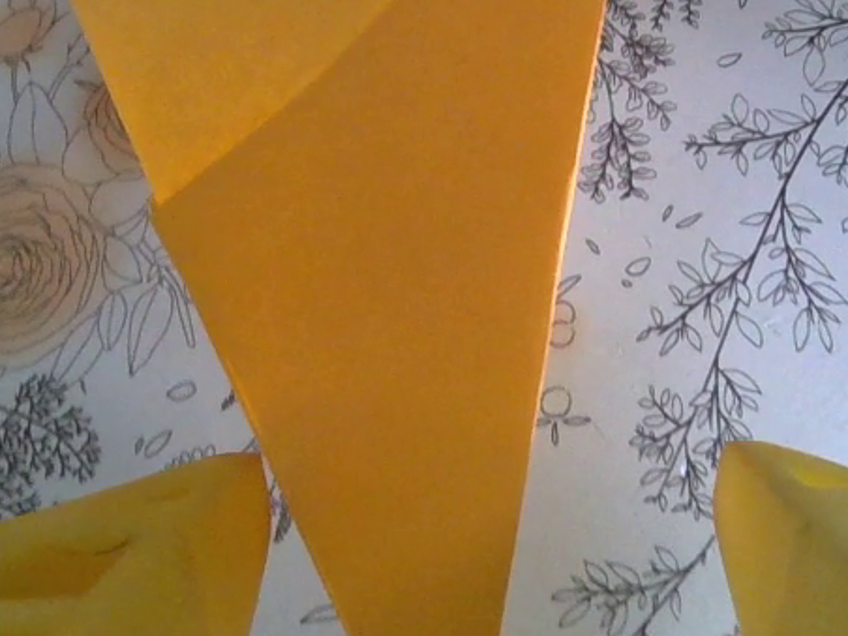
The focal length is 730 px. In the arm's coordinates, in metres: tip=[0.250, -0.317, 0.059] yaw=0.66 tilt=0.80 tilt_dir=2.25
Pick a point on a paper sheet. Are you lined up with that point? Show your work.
Paper sheet: pixel (618, 582)
Spot straight below the gripper: (491, 484)
Gap right in the picture ≈ 0.021 m
Gap up in the picture ≈ -0.017 m
Picture right, in the arm's axes = (cos(yaw), sin(yaw)) = (cos(0.66), sin(0.66)) = (0.790, 0.613)
Picture up, in the arm's axes = (-sin(yaw), cos(yaw)) = (-0.613, 0.790)
Move = gap right · picture right + gap up · picture up = 0.021 · (0.790, 0.613) + (-0.017) · (-0.613, 0.790) = (0.027, -0.001) m
Goal = tip + move = (0.250, -0.317) + (0.027, -0.001) = (0.277, -0.318) m
Distance to move = √(0.027² + (-0.001)²) = 0.027 m
Lined up (within 0.02 m)? 0.027 ≥ 0.02, so no
